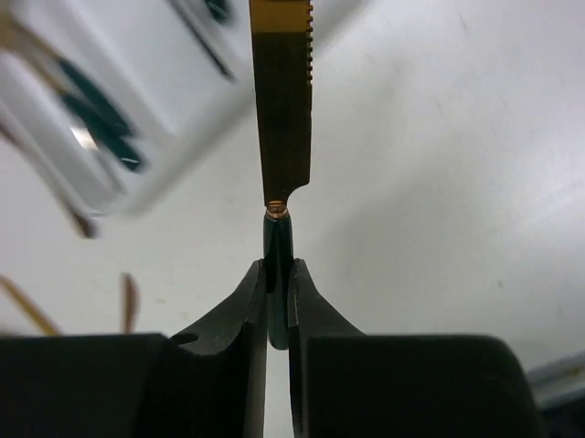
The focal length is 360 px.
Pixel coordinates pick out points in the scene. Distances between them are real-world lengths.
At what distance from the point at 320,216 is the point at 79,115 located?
20.1 cm

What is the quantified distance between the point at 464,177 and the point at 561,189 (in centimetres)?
5.6

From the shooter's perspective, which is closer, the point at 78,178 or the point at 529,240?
the point at 529,240

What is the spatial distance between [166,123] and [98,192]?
3.66 inches

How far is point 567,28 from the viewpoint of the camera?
0.628 feet

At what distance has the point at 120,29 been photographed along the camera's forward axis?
0.245 meters

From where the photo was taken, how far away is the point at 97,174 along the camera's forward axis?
293 mm

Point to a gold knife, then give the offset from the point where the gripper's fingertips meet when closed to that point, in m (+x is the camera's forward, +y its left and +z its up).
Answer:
(283, 91), offset (-0.045, -0.002, 0.057)

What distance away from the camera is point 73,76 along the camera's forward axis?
0.266 meters

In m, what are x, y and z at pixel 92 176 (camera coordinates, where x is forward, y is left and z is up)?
(0.295, 0.166, 0.037)

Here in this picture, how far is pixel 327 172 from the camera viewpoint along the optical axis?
0.249 m

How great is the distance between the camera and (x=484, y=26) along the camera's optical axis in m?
0.200

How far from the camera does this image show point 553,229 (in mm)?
227

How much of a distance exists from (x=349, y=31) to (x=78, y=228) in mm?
277

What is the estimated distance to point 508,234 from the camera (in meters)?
0.235

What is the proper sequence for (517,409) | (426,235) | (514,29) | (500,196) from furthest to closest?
(426,235), (500,196), (514,29), (517,409)

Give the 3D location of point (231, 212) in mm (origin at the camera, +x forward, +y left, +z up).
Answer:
(278, 48, 7)

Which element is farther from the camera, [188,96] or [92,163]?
[92,163]
